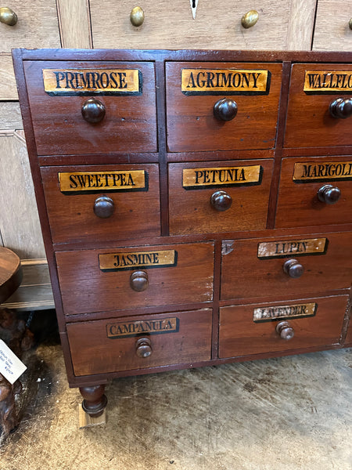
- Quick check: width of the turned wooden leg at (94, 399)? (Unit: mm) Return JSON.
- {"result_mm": 57}
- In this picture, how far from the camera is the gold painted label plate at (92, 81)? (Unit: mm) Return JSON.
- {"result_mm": 696}
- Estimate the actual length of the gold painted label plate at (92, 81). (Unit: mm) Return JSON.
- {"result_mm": 167}
